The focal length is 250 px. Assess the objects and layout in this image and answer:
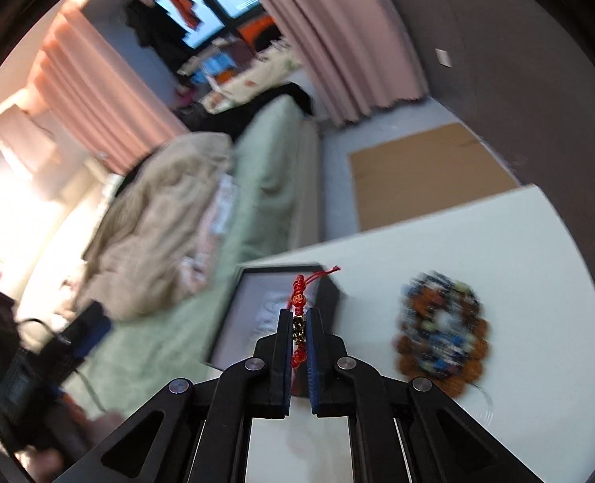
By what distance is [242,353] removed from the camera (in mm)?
252

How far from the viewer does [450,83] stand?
0.876 meters

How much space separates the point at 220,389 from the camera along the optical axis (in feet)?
0.196

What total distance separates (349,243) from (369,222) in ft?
2.137

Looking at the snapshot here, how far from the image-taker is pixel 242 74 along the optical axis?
1367mm

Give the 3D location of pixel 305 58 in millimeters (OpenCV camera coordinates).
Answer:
(46, -1062, 1127)

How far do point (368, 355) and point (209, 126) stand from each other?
1149mm

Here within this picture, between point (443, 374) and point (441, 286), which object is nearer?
point (443, 374)

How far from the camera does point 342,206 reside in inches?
40.97

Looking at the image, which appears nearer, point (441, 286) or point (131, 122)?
point (441, 286)

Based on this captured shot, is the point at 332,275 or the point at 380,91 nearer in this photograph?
the point at 332,275

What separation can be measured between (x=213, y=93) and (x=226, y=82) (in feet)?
0.747

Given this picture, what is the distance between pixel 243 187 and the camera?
58.3cm

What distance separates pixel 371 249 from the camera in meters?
0.272

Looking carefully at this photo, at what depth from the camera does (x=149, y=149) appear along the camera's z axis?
169.6cm

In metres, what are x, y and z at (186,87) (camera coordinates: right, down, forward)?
(-1.133, -1.605, 1.961)

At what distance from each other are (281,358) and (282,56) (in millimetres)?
1689
